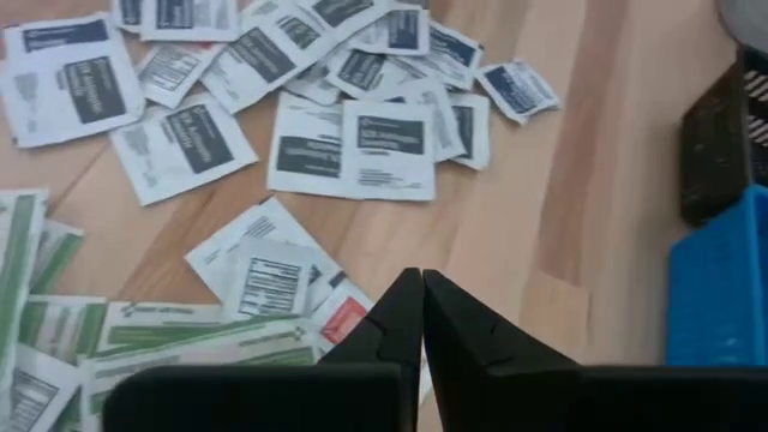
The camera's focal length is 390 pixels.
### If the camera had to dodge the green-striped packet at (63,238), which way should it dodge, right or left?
Right

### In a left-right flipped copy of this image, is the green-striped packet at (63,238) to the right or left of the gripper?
Right

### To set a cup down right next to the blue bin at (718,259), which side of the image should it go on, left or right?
Right

